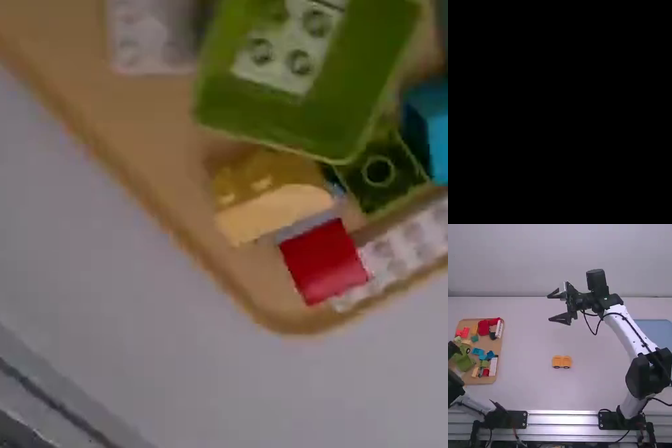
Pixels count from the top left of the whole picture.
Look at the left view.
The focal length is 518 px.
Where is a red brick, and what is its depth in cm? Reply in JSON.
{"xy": [324, 260], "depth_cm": 23.9}
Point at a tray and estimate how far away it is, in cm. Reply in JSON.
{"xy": [80, 98], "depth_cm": 21.6}
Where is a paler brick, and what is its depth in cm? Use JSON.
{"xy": [278, 213], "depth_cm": 21.7}
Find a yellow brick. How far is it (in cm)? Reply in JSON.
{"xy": [258, 178], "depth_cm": 21.5}
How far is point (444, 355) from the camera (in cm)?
32.1
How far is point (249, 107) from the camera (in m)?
0.187
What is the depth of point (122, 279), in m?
0.270
